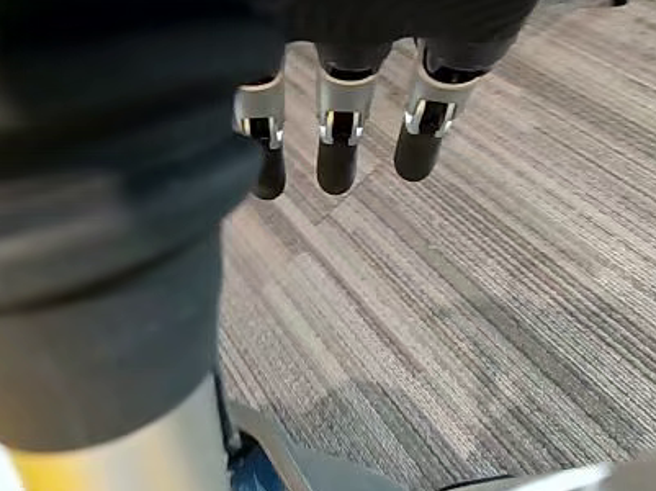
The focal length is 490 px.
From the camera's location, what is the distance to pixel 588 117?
0.602m

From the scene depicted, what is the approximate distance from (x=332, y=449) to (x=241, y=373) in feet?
0.525

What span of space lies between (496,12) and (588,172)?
57.2cm

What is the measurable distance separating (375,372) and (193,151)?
0.573 metres

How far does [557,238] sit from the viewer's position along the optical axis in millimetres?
571

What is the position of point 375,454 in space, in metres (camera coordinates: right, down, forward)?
(0.051, 0.233, 0.572)

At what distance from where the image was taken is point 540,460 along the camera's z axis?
51.0 centimetres

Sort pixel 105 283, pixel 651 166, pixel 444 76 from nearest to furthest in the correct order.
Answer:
pixel 105 283 < pixel 444 76 < pixel 651 166

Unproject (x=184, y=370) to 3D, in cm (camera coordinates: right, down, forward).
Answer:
(-1.9, 1.6, 6.5)

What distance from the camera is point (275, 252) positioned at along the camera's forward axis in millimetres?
715

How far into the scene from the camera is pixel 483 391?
1.802 feet

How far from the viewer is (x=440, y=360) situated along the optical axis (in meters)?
0.576

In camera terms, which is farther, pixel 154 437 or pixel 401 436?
pixel 401 436

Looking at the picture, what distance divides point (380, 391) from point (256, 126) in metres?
0.504

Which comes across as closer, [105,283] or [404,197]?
[105,283]

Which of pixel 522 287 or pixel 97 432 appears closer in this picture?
pixel 97 432

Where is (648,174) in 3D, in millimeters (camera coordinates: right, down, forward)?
(344, -78, 555)

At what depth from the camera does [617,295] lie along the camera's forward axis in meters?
0.530

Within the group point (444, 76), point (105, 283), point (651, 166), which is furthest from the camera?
point (651, 166)

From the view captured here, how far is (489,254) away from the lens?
1.948ft

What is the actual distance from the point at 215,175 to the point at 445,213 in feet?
1.956

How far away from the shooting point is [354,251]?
2.179ft

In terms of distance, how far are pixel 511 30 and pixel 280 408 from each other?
0.606 metres
